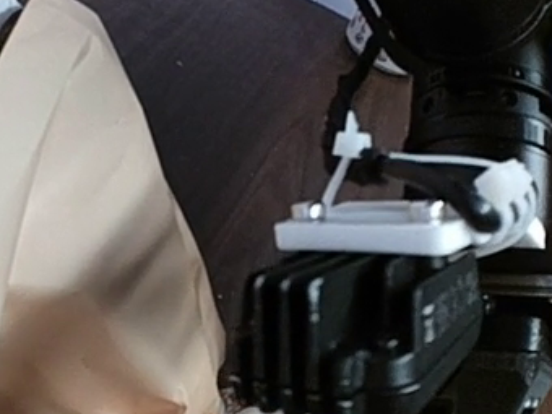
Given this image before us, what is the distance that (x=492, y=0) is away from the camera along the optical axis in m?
0.13

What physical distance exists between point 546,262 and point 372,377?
0.274ft

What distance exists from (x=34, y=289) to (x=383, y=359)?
0.320 feet

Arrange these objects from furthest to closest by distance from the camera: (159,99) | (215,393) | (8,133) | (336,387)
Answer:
(159,99) > (215,393) > (8,133) > (336,387)

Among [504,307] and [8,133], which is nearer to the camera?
[8,133]

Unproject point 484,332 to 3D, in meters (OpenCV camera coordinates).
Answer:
(0.056, 0.033, 0.136)

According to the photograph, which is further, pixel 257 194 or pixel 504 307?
pixel 257 194

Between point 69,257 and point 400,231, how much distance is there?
0.09 metres

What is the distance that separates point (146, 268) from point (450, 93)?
113 millimetres

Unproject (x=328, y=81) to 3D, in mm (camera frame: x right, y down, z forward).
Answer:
(49, -112, 482)

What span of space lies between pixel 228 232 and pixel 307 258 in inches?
9.04

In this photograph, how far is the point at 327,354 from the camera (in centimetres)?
7.8

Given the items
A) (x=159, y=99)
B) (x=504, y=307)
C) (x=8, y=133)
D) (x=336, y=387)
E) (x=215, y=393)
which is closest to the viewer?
(x=336, y=387)

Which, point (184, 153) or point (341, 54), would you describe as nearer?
point (184, 153)

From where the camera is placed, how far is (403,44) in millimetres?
161

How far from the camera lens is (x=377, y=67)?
0.54m

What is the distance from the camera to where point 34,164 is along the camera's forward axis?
120mm

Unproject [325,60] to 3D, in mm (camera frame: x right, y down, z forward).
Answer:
(49, -138, 506)

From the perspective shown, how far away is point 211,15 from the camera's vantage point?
0.49 metres

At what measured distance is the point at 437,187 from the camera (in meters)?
0.10

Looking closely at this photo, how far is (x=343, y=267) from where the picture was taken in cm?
8.1

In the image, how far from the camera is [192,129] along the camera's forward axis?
14.42 inches

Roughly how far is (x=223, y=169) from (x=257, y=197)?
0.03 m
